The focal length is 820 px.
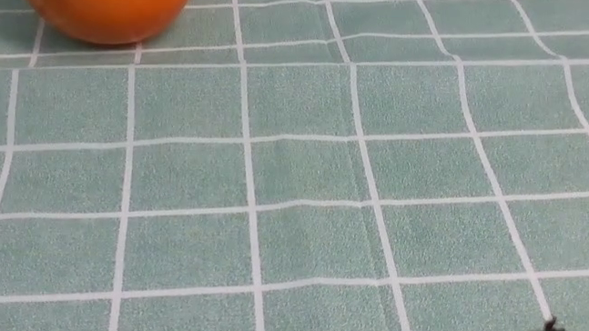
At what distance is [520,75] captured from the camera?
376 mm

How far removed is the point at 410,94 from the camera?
14.36 inches

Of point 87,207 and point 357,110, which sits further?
point 357,110

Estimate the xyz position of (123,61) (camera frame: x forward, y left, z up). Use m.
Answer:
(0.383, 0.080, 0.048)

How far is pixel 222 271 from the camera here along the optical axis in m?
0.285

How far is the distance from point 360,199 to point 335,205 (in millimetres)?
10

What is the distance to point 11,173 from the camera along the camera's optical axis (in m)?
0.320

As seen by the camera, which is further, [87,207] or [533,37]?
[533,37]

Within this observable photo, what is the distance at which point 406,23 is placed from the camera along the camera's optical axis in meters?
0.413

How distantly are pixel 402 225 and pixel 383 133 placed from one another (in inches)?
2.12

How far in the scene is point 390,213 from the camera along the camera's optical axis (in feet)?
1.012

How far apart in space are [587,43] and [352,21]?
4.38 inches

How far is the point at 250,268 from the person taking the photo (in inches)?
11.27

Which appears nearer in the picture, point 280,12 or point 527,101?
point 527,101

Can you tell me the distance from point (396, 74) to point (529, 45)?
72mm

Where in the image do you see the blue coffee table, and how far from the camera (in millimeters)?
[300,215], 307 millimeters

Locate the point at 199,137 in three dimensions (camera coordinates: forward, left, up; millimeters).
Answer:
(338, 39, 11)

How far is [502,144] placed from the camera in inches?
13.37
